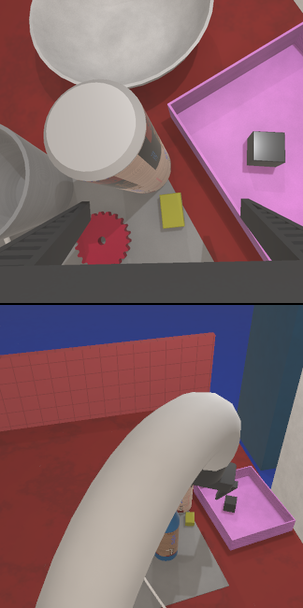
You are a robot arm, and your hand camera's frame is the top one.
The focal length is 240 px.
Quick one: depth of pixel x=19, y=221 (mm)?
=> 174 mm
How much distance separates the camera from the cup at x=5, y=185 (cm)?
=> 25.1 cm
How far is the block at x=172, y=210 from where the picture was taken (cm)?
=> 22.0 cm
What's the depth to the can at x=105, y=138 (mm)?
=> 115 mm
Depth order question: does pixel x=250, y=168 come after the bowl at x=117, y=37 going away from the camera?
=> No
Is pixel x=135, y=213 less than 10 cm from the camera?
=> No
